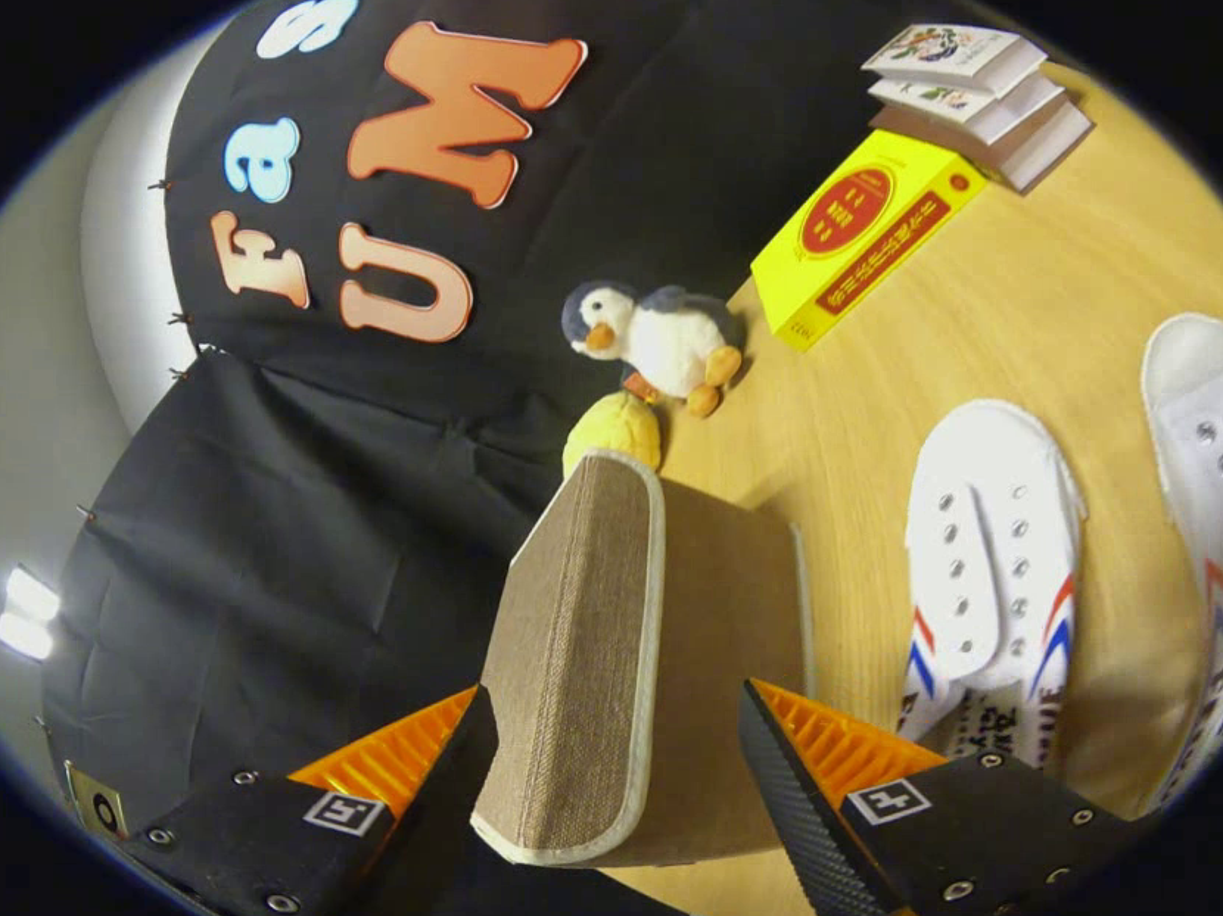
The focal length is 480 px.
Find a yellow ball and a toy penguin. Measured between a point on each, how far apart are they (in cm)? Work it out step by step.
Yellow ball: at (618, 426), depth ≈ 61.0 cm
Toy penguin: at (671, 333), depth ≈ 50.7 cm
Gap across the image ≈ 12.0 cm
Depth gap = 61.0 − 50.7 = 10.3 cm
Straight-line distance = √(gap across the image² + depth gap²) = √(12.0² + 10.3²) = 15.8 cm
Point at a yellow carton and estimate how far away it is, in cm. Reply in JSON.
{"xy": [906, 183], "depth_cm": 25.8}
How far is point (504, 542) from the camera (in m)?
1.183
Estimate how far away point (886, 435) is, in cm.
28.6
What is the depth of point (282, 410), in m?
1.035
